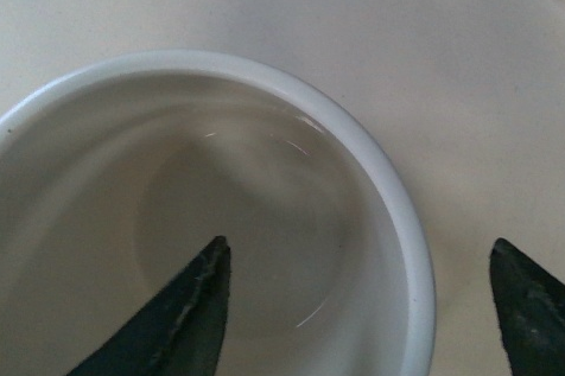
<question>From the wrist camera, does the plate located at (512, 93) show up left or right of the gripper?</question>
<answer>right</answer>
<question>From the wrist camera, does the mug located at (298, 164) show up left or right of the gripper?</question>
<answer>left</answer>
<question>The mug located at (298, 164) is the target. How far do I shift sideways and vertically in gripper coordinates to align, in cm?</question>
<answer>1.7 to the left / 2.2 down</answer>
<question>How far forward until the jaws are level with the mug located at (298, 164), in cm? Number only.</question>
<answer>6.9</answer>
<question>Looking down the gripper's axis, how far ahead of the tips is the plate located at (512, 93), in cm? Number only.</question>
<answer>8.8</answer>
